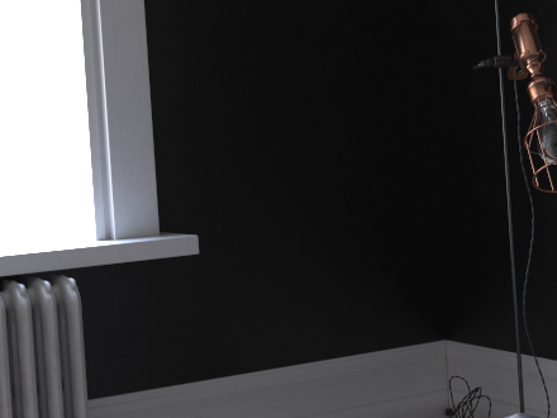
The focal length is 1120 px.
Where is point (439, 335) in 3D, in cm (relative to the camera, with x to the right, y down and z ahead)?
(68, 54, 494)

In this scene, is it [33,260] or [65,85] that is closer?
[33,260]

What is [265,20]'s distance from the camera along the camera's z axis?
4.45 meters

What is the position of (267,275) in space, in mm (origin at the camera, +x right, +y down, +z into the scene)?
(-46, 262, 4480)

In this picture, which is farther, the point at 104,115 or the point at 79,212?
the point at 79,212

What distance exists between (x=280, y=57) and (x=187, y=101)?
456mm

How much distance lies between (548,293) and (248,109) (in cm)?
133

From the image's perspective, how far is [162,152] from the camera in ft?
13.9

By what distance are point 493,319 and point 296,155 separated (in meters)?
1.04

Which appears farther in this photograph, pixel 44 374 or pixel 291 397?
pixel 291 397

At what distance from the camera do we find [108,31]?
12.9 feet

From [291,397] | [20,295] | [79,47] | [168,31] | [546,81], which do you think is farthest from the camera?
[291,397]

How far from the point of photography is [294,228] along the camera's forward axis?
4542 millimetres

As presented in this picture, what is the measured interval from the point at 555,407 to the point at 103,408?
1.71 m

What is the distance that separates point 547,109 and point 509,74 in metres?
0.30

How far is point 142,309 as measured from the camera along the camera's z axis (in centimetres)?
419

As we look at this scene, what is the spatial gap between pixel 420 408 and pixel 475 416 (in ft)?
0.72

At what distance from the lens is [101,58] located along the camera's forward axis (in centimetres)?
394

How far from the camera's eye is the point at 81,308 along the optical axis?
12.0 feet

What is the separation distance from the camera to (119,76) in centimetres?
397

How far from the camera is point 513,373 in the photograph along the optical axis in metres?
4.60

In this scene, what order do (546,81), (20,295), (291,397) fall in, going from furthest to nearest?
(291,397) > (20,295) > (546,81)

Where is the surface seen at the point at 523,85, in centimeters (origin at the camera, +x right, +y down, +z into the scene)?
(93, -48, 444)
